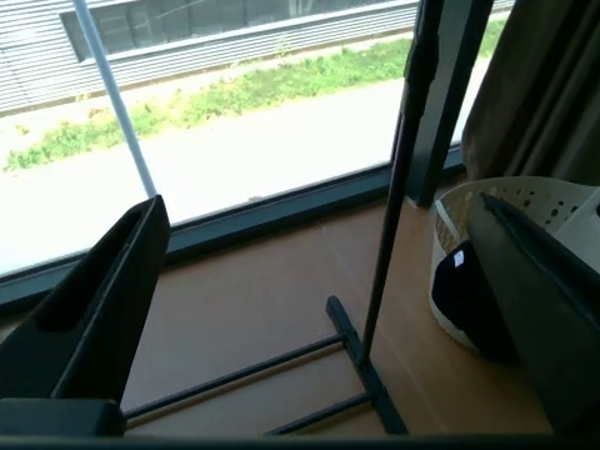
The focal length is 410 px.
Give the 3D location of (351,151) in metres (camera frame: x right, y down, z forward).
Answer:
(0.204, -0.288, 1.610)

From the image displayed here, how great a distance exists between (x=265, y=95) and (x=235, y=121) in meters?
0.133

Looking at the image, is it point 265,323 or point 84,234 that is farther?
point 84,234

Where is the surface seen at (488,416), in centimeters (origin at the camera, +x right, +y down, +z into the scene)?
(41.9, 42.8, 91.1)

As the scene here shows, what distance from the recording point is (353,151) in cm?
160.9

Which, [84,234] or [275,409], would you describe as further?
[84,234]

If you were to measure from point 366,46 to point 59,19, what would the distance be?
88.2 centimetres

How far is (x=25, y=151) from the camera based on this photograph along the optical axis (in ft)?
3.872

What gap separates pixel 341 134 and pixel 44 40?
3.206 ft

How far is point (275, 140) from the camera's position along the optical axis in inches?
57.93

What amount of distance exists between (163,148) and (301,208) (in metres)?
0.499

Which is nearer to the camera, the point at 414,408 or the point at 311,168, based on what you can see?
the point at 414,408

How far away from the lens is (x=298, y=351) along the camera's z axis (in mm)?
1001

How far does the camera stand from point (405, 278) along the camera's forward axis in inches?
45.58

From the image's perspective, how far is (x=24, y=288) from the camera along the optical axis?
1298mm

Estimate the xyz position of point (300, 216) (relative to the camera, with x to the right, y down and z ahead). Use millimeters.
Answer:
(2, -28, 1350)

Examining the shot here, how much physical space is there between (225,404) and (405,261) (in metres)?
0.630

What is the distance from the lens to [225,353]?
1.018m

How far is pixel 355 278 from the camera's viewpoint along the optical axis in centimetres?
116.4

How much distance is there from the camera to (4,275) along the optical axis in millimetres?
1337

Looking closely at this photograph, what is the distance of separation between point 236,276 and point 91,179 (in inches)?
23.88
